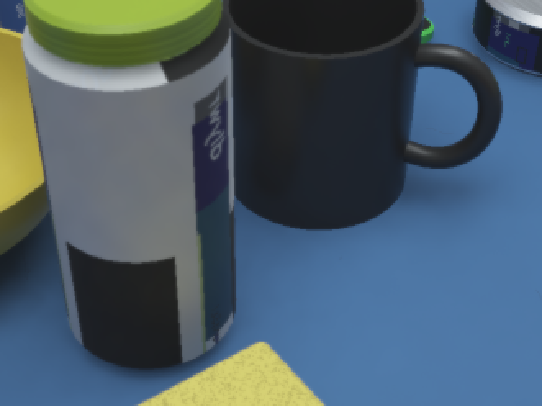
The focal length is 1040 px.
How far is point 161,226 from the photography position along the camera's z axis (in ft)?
1.134

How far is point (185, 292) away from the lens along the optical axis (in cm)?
37.0

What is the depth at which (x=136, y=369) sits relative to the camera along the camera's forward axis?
0.399 meters

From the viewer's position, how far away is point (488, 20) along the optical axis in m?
0.549

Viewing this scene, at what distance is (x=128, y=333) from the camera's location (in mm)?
378

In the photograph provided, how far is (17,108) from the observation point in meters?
0.485

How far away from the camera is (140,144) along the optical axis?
1.055ft
